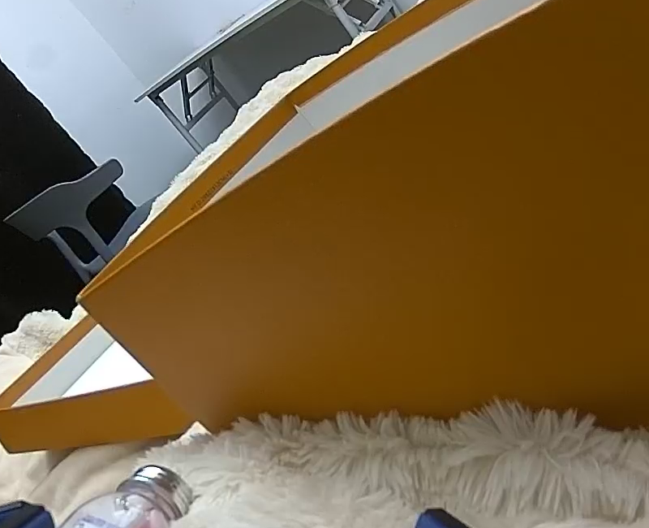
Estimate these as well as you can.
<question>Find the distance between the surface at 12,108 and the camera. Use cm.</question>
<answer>That's 212.4 cm.</answer>
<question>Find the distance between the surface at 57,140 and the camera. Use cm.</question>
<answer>That's 225.2 cm.</answer>
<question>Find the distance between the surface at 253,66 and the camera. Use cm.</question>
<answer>That's 243.1 cm.</answer>
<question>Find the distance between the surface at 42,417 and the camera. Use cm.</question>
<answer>That's 41.5 cm.</answer>
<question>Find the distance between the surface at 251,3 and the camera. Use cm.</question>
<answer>That's 235.0 cm.</answer>
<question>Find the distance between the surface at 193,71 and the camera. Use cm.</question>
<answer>That's 244.8 cm.</answer>
